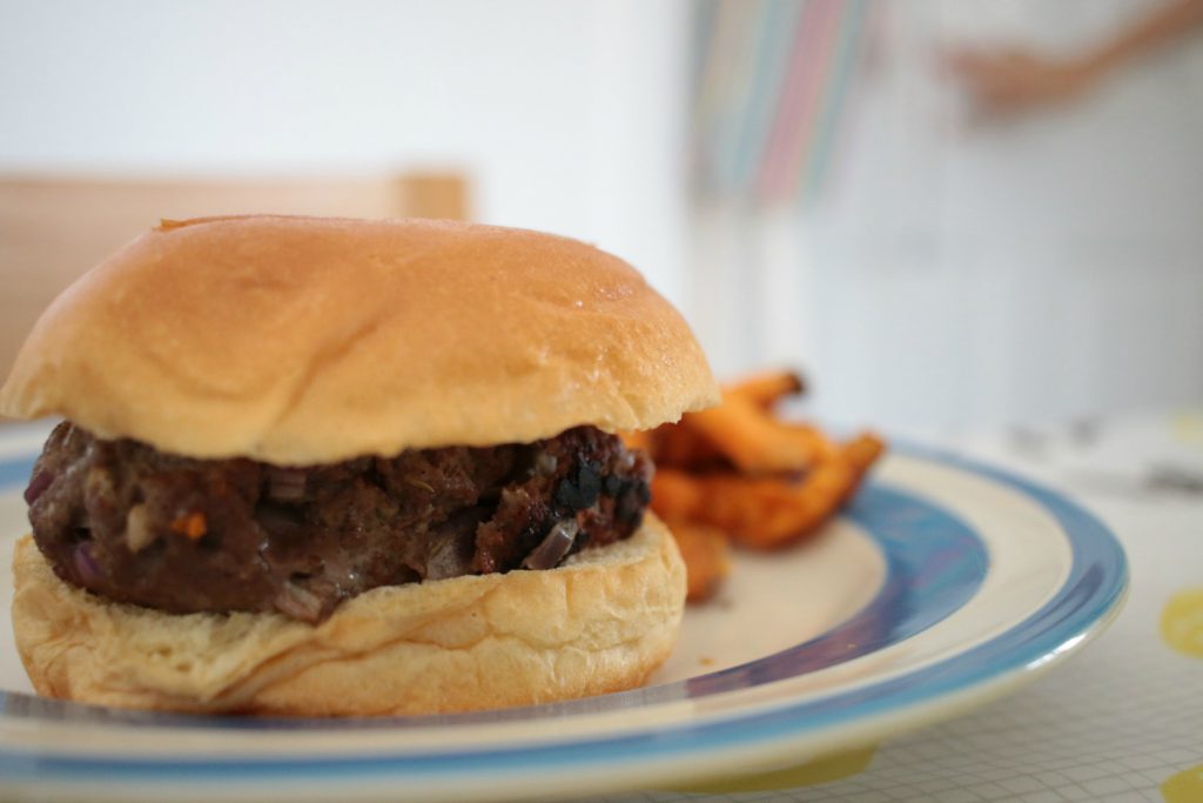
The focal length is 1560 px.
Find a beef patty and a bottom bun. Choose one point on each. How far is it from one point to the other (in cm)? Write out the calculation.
Beef patty: at (318, 519), depth ≈ 23.3 cm
Bottom bun: at (368, 640), depth ≈ 23.1 cm
Gap in the image plane ≈ 1.9 cm
Depth gap = 23.3 - 23.1 = 0.2 cm
Total distance = √(gap in the image plane² + depth gap²) = √(1.9² + 0.2²) = 1.9 cm
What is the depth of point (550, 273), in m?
0.24
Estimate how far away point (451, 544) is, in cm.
24.1
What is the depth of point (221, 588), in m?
0.23
